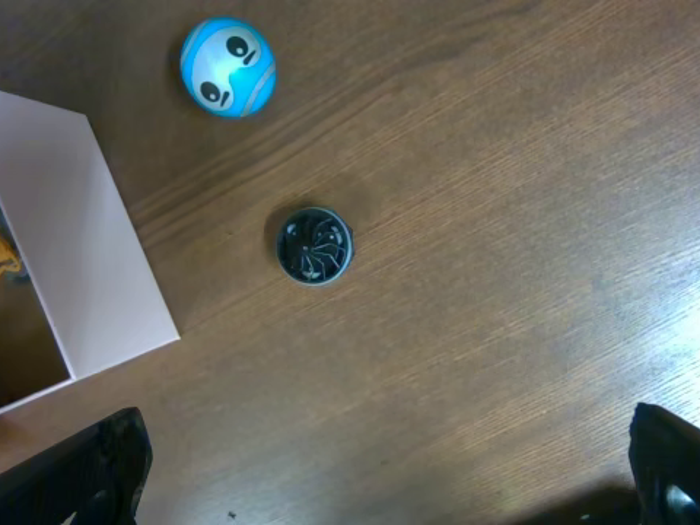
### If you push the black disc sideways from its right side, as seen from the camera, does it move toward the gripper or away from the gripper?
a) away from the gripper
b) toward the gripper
a

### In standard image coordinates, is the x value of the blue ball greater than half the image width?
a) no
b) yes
a

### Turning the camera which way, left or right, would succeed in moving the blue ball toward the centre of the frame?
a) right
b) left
b

